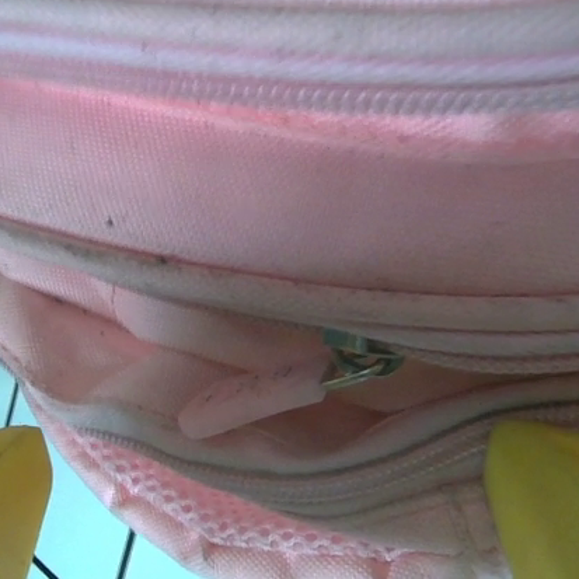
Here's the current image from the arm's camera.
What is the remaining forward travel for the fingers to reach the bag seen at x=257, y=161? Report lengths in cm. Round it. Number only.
1
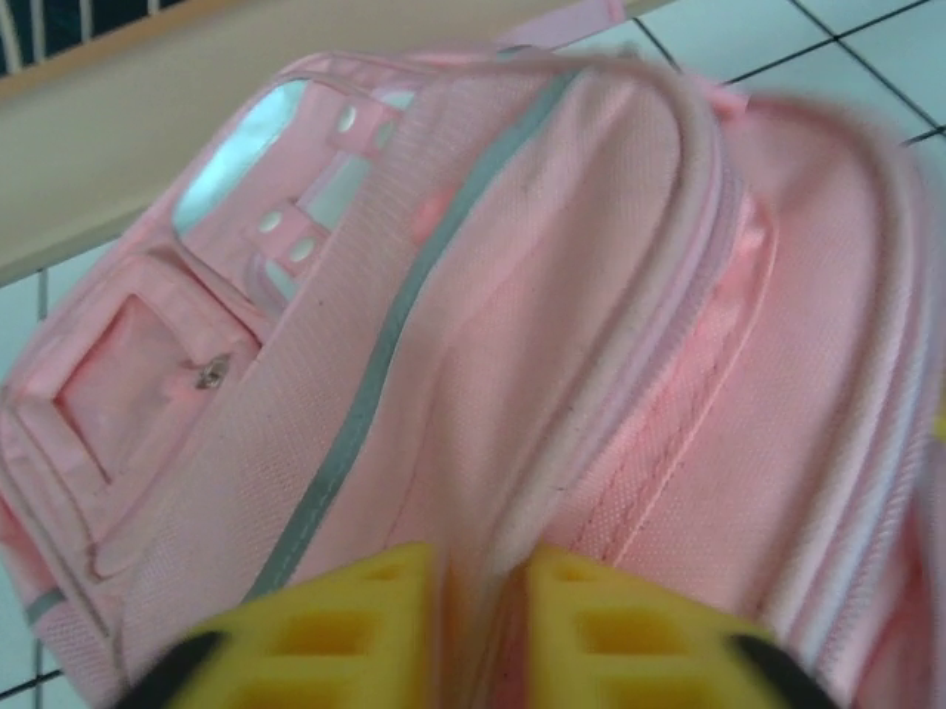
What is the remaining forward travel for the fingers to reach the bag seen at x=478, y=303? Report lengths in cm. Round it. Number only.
6
